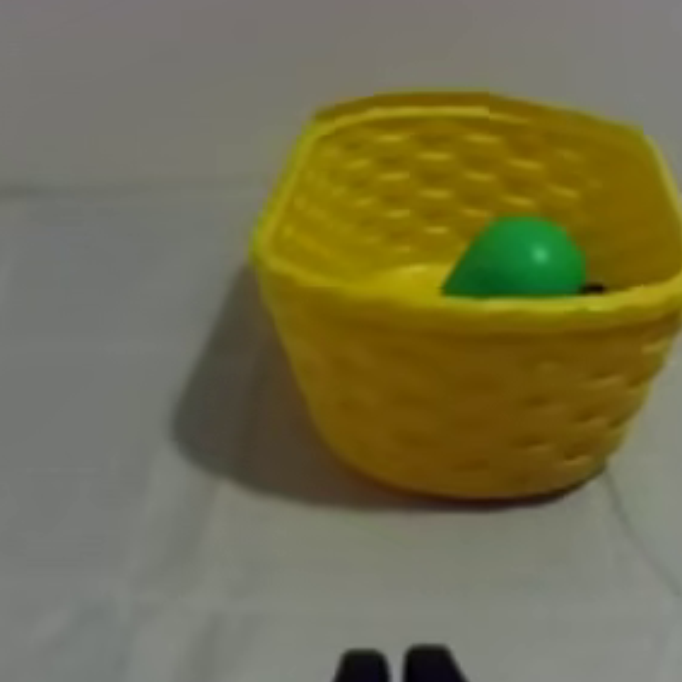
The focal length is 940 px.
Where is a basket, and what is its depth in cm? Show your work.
Location: (480, 377)
Edges: (248, 252), (676, 338)
Size in pixels = sqrt((676 - 248)^2 + (338 - 252)^2) = 437 px
True size ≈ 17.6 cm
Depth = focal length * true size / size in pixels = 940 * 17.6 / 437 = 37.9 cm
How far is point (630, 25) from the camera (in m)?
0.607
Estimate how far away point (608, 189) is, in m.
0.499
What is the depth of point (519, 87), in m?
0.644
